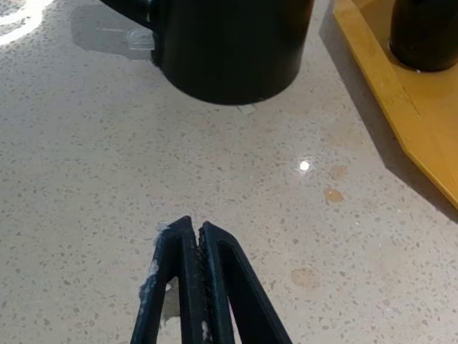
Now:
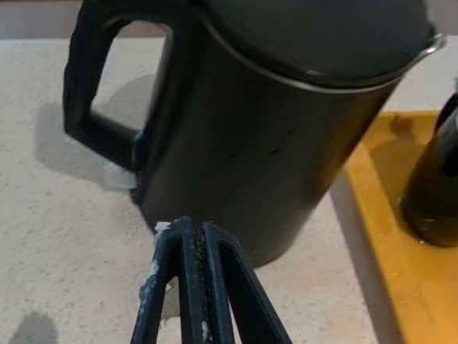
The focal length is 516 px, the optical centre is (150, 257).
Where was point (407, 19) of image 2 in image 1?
out of view
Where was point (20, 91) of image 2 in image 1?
[56, 0]
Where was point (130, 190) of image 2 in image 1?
[150, 52]
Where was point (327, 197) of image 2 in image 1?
[318, 41]
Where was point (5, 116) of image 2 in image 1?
[46, 18]
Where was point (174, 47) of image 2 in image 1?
out of view
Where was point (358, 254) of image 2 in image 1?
[353, 85]
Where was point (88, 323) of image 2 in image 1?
[124, 149]
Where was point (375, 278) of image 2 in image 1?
[369, 100]
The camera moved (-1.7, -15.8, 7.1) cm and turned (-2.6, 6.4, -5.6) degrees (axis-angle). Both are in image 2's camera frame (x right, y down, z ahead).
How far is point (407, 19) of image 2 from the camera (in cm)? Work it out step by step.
Match in image 1: out of view, so can't triangulate
Estimated depth ≈ 24.6 cm
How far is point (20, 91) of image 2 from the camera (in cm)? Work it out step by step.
Match in image 1: (56, 0)
Lens distortion: small
With the camera's turn undone = (56, 0) rotated by (2.6, -6.4, 5.6) degrees = (20, -48)
Shift in y = -48 - 91 = -139 px
Pixels from centre = -48 - 257 = -305 px
Depth = (focal length · move down - pixels from centre · move ahead) / shift = (516 · (-15.8) - (-305) · 7.1) / (-139) = (-8152.8 - (-2165.5)) / (-139) = -5987.3 / (-139) = 43.1 cm
